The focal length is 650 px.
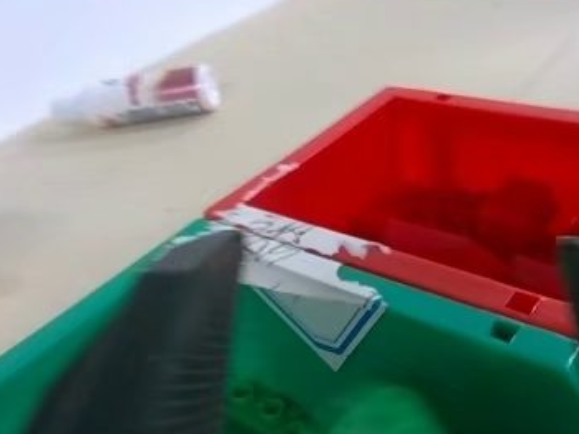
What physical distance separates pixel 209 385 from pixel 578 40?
0.561 meters

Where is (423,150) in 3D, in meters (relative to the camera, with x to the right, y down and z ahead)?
(0.066, -0.033, 0.313)

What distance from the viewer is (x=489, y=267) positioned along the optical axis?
25.0cm

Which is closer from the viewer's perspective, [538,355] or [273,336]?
[538,355]

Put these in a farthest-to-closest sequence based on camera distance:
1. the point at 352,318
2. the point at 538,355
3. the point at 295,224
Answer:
the point at 295,224
the point at 352,318
the point at 538,355

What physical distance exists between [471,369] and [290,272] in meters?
0.070

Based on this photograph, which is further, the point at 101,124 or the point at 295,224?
the point at 101,124

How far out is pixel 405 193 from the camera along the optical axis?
0.320 meters

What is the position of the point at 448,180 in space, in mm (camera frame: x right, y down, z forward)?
(77, -18, 309)

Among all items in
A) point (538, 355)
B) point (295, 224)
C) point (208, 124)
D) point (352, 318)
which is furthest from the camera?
point (208, 124)

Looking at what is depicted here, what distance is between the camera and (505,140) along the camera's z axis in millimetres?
280

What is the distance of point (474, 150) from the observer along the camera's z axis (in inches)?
11.57

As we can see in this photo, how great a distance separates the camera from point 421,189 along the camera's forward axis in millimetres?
318

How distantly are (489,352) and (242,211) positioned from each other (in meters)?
0.117

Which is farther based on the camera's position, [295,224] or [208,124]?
[208,124]

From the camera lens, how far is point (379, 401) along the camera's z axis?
0.198m

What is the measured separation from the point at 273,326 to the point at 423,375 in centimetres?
6.1

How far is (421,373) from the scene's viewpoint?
0.616 feet

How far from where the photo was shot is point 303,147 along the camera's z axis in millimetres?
291

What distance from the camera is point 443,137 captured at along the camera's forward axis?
304mm

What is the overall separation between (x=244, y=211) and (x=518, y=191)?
0.124m

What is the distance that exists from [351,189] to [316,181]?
0.025m

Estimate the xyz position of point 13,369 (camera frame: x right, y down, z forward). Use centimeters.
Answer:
(-8.2, 4.6, 20.2)
